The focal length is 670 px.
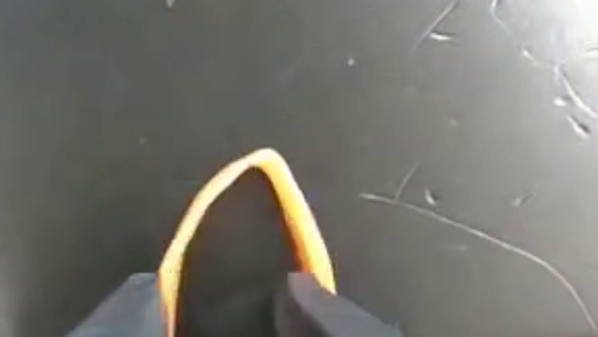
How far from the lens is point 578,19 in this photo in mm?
150

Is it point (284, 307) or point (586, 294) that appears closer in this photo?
point (284, 307)

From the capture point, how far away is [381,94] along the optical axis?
5.36 inches

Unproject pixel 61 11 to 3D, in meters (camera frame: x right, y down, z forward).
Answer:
(-0.044, -0.029, 0.122)

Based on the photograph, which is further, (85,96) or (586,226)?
(586,226)

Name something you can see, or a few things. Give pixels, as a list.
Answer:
- orange rubber band (224, 271)

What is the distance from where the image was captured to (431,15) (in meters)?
0.14

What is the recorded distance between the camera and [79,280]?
0.376ft

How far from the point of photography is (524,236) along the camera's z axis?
139mm

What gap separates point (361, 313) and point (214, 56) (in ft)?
0.20

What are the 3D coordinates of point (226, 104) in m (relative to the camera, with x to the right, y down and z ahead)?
(-0.014, -0.012, 0.127)

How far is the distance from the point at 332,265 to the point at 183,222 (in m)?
0.03

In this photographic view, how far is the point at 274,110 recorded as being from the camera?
0.426 ft

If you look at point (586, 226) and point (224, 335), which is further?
point (586, 226)

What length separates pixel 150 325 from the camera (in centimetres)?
9.1

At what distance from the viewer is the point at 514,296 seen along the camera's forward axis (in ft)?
0.45

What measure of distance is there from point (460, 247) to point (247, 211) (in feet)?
0.14
